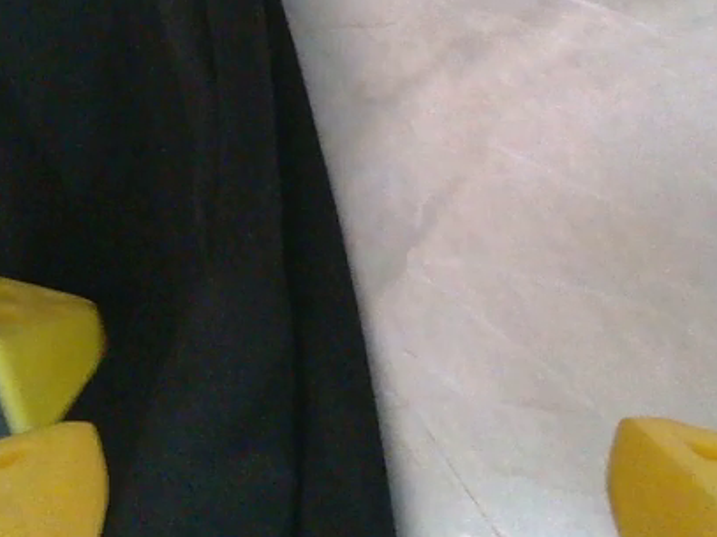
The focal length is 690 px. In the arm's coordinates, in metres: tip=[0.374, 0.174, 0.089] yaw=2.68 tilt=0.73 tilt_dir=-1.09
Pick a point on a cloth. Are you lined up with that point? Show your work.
Cloth: at (122, 145)
Where the gripper would land if lowered vertically: (548, 337)
Error right in the image ~ -0.127 m
Error up in the image ~ 0.045 m
Image right, in the arm's axes = (cos(yaw), sin(yaw)) = (cos(2.68), sin(2.68)) = (-0.895, 0.445)
Image up, in the arm's axes = (-sin(yaw), cos(yaw)) = (-0.445, -0.895)
Move = error right * image right + error up * image up = -0.127 * (-0.895, 0.445) + 0.045 * (-0.445, -0.895) = (0.094, -0.097) m
Target = tip + move = (0.374, 0.174) + (0.094, -0.097) = (0.468, 0.077) m
Length of the move = sqrt(0.094**2 + (-0.097)**2) = 0.135 m
Lined up (within 0.02 m)? 0.135 >= 0.02, so no
